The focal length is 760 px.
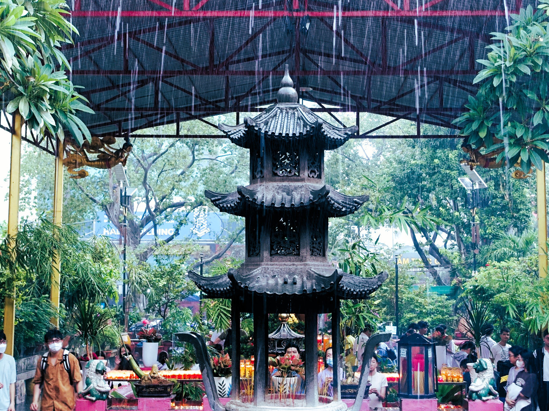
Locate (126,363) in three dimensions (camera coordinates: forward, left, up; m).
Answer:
(10.16, 1.97, -2.10)

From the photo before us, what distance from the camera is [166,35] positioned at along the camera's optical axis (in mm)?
11395

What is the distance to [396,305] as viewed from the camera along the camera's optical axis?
1467cm

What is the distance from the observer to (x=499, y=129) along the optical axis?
8874mm

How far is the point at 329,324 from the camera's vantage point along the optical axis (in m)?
13.6

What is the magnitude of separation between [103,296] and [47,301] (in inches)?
48.3

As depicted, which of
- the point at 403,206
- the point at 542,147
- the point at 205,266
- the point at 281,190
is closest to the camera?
the point at 281,190

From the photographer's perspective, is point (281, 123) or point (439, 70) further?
point (439, 70)

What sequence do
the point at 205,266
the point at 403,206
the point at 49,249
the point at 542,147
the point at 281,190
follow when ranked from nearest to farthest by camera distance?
the point at 281,190, the point at 542,147, the point at 49,249, the point at 403,206, the point at 205,266

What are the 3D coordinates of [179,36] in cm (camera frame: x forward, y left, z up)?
(1152, 145, 259)

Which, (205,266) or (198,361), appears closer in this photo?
(198,361)

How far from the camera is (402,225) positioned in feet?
43.1

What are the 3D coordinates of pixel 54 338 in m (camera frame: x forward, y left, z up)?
(6.83, 1.96, -1.18)

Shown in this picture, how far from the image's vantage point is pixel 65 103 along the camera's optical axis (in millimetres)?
6637

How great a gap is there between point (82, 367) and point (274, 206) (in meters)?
5.84

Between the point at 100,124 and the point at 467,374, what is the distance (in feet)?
29.1

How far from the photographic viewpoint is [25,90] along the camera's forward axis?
635 cm

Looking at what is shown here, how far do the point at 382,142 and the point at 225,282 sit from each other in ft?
70.6

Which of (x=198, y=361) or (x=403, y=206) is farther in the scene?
(x=403, y=206)

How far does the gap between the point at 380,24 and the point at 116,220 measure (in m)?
13.5

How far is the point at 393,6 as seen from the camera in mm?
9037

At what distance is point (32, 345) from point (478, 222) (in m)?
11.4

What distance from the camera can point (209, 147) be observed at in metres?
23.9
